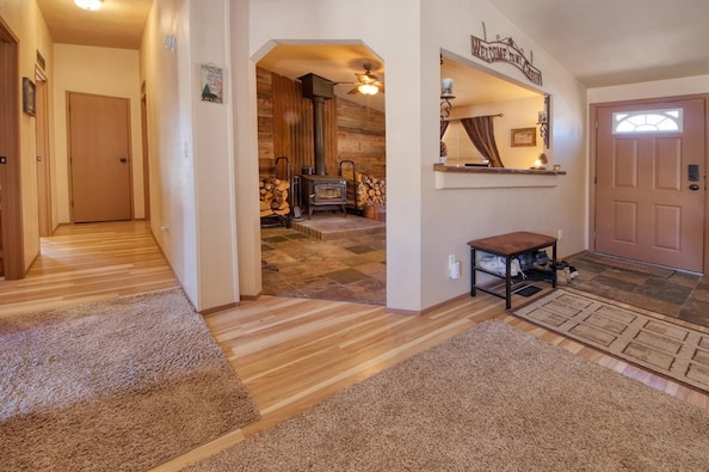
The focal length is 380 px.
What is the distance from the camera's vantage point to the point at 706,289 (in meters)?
3.25

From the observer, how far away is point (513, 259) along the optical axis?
2.97 metres

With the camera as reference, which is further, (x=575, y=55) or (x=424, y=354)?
(x=575, y=55)

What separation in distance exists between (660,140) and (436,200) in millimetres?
3225

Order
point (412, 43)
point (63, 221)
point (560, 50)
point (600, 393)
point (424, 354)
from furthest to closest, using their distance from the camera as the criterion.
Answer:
point (63, 221) > point (560, 50) > point (412, 43) > point (424, 354) > point (600, 393)

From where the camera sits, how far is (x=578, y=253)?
4501 millimetres

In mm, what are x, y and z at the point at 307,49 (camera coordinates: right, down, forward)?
(-575, -2276, 4642)

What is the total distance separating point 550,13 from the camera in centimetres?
293

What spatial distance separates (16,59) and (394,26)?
3.11 metres

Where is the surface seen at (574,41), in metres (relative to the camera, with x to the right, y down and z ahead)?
(1.96, -1.73, 3.33)

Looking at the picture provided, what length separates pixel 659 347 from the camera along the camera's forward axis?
6.89 ft

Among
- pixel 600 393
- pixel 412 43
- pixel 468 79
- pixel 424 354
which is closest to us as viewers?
pixel 600 393

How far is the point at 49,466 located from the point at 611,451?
74.3 inches

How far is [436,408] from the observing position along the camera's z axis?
1539 millimetres

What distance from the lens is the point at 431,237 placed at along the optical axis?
102 inches

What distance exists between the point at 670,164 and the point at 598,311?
8.17 feet

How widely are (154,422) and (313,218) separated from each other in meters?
4.95

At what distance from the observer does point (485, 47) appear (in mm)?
2874

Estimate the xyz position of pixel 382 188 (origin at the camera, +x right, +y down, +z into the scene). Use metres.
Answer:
(0.53, -0.90, 7.07)

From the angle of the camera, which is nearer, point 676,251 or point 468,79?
point 676,251

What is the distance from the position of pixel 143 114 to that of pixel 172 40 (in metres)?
3.31

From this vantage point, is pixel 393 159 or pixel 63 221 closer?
pixel 393 159

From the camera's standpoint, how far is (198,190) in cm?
248
